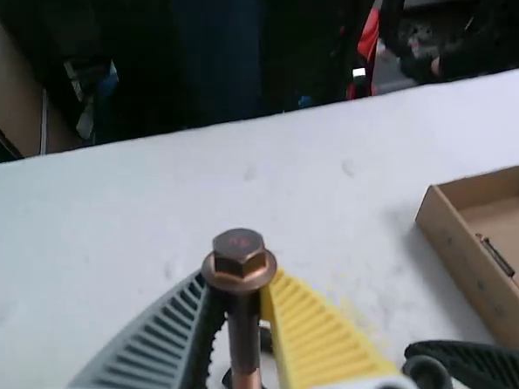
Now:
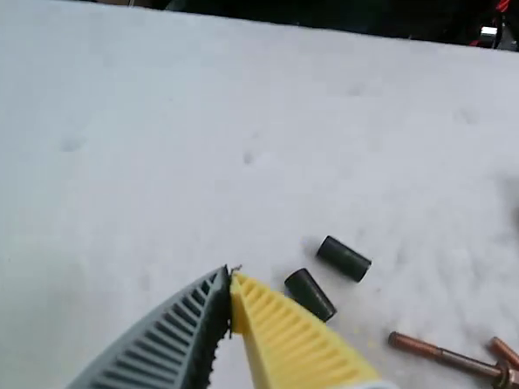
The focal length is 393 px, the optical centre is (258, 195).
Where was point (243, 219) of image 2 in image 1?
hidden
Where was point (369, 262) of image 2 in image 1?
hidden
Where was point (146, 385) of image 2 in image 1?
on the gripper
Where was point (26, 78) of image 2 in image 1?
out of view
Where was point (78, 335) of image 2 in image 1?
out of view
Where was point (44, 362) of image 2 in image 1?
out of view
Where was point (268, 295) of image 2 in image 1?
on the gripper
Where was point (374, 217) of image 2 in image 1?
hidden
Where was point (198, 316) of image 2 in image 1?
on the gripper
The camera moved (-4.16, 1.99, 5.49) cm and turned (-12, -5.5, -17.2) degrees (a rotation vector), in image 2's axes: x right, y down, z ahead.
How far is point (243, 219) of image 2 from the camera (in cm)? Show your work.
Same point in image 1: hidden, so can't triangulate
Depth ≈ 27.7 cm
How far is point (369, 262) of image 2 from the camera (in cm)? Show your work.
Same point in image 1: hidden, so can't triangulate
Depth ≈ 25.3 cm
